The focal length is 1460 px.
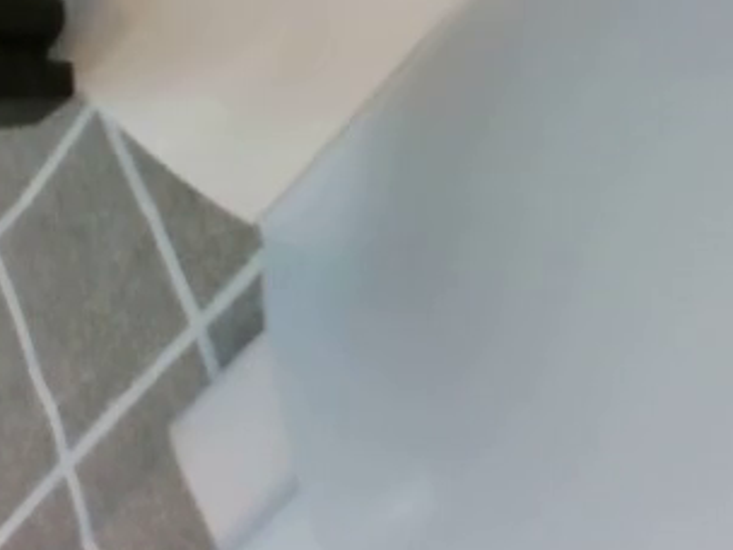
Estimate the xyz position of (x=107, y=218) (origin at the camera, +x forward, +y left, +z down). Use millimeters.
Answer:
(241, 43, -9)

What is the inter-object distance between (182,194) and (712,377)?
0.11 m

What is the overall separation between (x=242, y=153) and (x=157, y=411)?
0.05 m

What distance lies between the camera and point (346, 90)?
192 millimetres

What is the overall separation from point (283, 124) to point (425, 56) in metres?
0.03

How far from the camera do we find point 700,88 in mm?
148

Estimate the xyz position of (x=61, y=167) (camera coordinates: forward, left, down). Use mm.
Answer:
(253, 53, -19)

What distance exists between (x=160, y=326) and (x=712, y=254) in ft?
0.36

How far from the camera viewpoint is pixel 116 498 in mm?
234

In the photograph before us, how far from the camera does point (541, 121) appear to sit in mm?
162

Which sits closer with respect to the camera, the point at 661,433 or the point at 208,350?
the point at 661,433

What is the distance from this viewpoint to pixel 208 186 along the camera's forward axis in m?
0.21

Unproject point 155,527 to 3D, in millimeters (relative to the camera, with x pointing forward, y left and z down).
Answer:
(226, 32, 39)

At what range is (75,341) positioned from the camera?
24.6cm

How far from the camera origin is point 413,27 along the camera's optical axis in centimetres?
18.4

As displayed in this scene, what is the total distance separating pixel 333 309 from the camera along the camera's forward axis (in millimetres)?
183

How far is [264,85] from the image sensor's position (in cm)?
20.1

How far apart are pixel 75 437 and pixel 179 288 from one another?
0.04 meters

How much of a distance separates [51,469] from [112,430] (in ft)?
0.06
